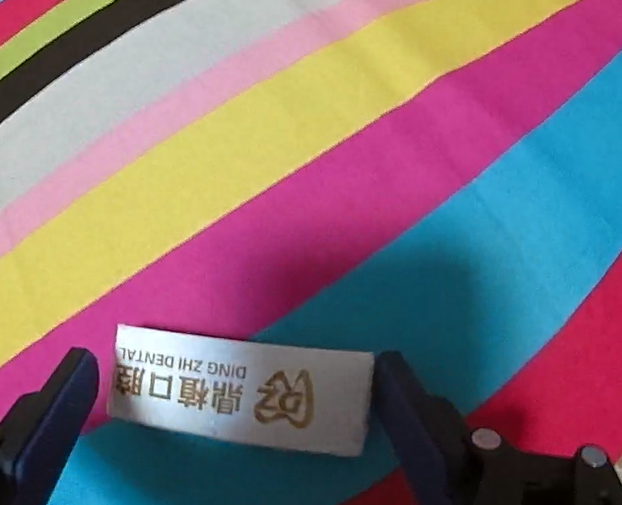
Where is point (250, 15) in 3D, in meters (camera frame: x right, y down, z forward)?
(-0.026, -0.119, 0.183)

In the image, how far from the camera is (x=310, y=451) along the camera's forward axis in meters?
0.11

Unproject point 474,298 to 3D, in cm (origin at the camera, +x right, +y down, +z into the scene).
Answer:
(5.8, 1.6, 13.6)

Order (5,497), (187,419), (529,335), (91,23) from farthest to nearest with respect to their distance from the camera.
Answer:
(91,23)
(529,335)
(187,419)
(5,497)

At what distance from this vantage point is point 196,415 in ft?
0.36

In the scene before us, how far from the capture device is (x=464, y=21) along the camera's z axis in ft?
0.59

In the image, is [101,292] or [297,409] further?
[101,292]

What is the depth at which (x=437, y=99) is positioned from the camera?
0.532 ft

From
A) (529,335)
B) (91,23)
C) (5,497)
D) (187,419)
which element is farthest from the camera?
(91,23)

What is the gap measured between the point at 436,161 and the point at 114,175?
0.13 meters

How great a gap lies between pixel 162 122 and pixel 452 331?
0.14m

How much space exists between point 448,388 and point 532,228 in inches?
2.65

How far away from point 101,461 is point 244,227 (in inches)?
3.99

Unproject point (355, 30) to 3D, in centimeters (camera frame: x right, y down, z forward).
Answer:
(2.5, -10.4, 17.6)

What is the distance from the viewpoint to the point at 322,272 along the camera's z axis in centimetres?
14.1

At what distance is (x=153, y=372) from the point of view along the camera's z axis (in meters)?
0.12

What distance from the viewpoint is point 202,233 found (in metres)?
0.15

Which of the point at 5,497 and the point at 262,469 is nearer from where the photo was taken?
the point at 5,497

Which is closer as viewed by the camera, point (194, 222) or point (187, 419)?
point (187, 419)

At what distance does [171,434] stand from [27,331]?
0.07 m

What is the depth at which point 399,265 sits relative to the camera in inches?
5.54

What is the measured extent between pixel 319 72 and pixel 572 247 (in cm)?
12.8

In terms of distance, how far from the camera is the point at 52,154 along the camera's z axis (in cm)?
16.2
